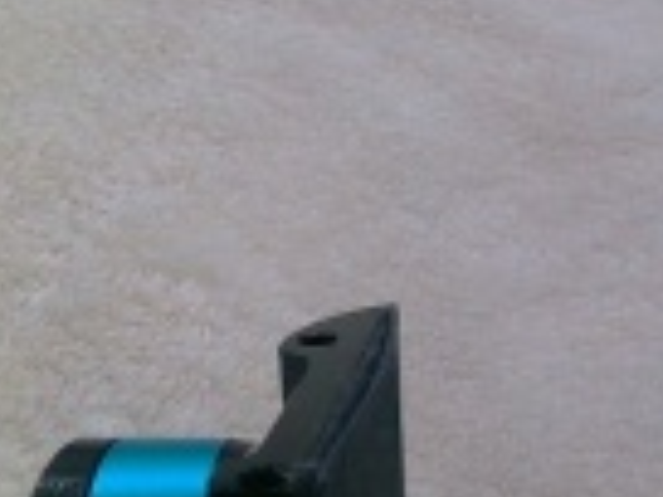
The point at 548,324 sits 7 inches from the camera.
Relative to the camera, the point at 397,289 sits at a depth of 7 inches.
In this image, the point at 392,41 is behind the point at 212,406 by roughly 2 inches.
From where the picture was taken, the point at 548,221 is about 7 inches away.
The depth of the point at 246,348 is 7 inches.
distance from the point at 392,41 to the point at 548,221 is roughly 2 inches
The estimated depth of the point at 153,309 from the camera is 7 inches.
